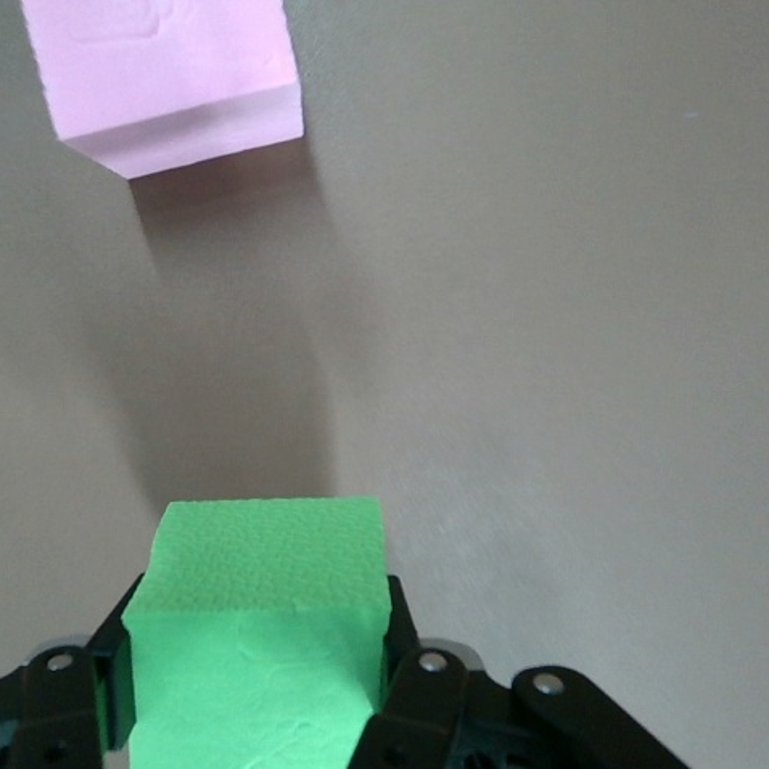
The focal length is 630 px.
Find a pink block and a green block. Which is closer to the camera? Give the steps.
Pink block: at (156, 84), depth ≈ 15.4 cm
Green block: at (256, 618), depth ≈ 12.3 cm
Comparison: 12.3 < 15.4
Closer to the camera: green block
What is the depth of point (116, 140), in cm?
16.7
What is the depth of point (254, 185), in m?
0.215
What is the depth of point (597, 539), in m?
0.235
